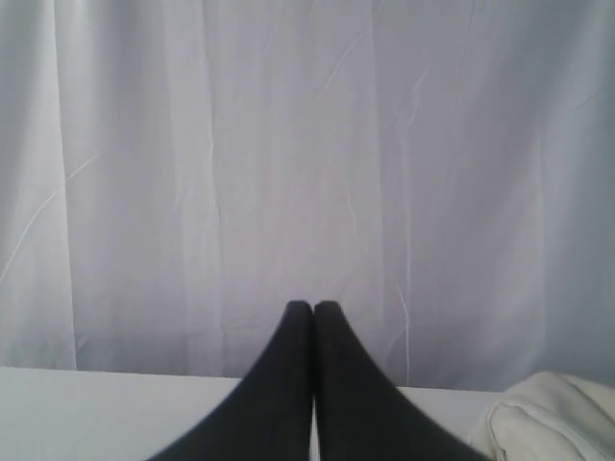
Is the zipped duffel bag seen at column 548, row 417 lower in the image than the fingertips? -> Yes.
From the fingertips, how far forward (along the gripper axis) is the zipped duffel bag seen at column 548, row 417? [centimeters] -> 13.0 centimeters.
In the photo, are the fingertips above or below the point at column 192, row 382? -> Above.
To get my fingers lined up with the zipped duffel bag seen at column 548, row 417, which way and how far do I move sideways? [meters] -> Right by 0.147 meters.
